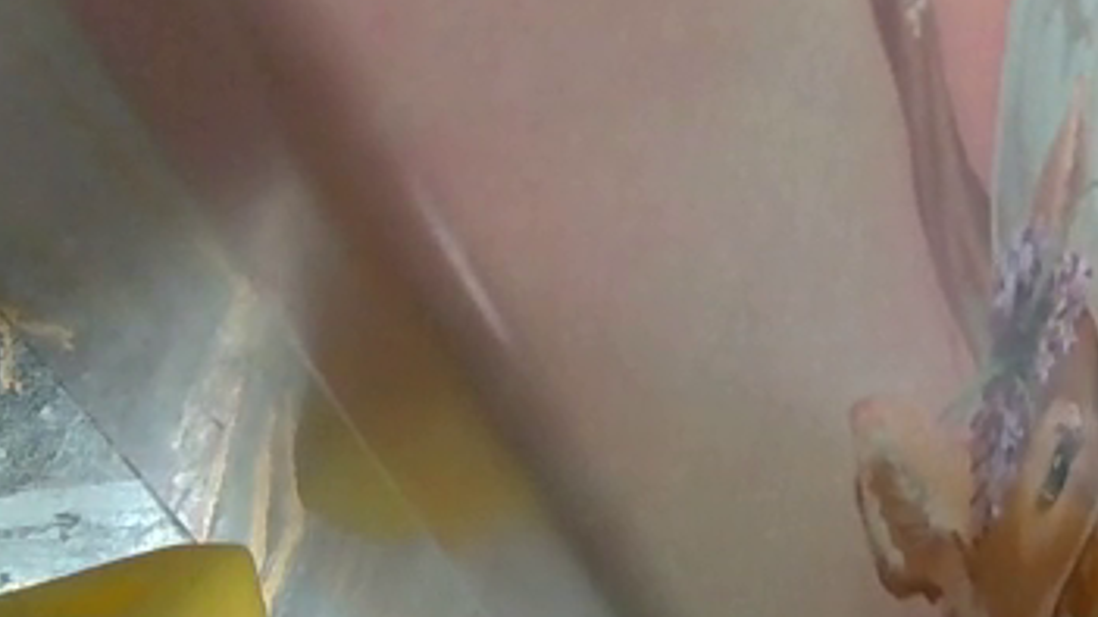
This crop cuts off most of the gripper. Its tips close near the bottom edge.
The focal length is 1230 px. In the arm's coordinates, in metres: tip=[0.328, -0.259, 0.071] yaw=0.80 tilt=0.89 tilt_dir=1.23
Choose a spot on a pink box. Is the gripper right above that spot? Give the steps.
Pink box: at (686, 120)
Spot straight below the gripper: (686, 614)
Offset right in the image ~ -0.028 m
Offset up in the image ~ 0.041 m
Image right, in the arm's axes = (cos(yaw), sin(yaw)) = (cos(0.80), sin(0.80)) = (0.697, 0.717)
Image up, in the arm's axes = (-sin(yaw), cos(yaw)) = (-0.717, 0.697)
Move = offset right * image right + offset up * image up = -0.028 * (0.697, 0.717) + 0.041 * (-0.717, 0.697) = (-0.049, 0.009) m
New position = tip + move = (0.328, -0.259) + (-0.049, 0.009) = (0.279, -0.250) m
Distance to move = sqrt((-0.049)**2 + 0.009**2) = 0.050 m
Lined up (within 0.02 m)? 0.050 >= 0.02, so no
